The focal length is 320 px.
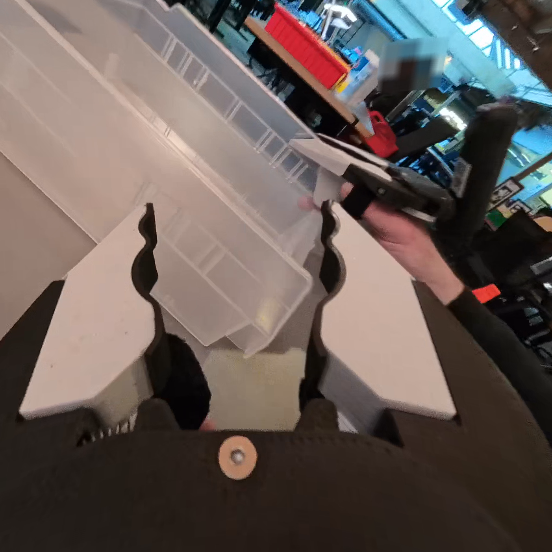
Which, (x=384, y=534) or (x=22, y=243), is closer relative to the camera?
(x=384, y=534)

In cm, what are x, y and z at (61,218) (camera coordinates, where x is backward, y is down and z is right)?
(-18.8, -3.8, -14.0)

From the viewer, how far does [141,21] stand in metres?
0.28

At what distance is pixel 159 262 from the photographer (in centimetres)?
17.7

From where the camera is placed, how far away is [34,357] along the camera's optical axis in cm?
6.5

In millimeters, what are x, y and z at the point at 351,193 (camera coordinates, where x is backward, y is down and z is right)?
(-301, -81, 69)

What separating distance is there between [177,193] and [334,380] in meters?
0.11

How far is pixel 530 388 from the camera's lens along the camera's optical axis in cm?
33.8

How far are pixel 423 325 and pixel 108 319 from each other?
2.99 inches

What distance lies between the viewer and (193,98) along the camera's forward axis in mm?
310

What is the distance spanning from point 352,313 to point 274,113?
28.0 cm

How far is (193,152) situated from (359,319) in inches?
12.34

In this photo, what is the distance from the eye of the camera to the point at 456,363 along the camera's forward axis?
7.5 cm

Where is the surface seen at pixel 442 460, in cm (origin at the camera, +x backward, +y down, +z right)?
(-6.0, 2.9, 2.7)

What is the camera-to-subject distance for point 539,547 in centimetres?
5.3

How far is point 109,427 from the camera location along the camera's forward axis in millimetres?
66

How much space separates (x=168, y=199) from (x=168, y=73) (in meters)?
0.24

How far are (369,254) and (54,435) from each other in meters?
0.09

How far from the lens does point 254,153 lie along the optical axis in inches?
12.63
